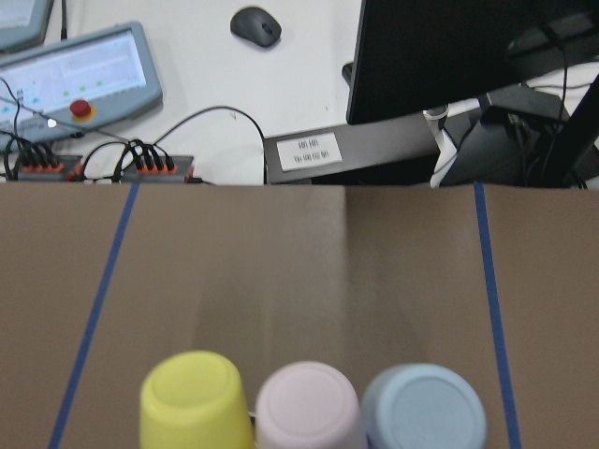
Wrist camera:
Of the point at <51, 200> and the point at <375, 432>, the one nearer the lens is the point at <375, 432>.
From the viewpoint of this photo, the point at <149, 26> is 0.826 m away.
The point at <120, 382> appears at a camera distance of 0.404 m.
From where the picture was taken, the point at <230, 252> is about 0.465 m away.
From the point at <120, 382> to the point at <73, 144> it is 0.433 m.
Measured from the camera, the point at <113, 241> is 0.479 m away.
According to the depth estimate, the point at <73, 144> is 0.682 m from the camera.
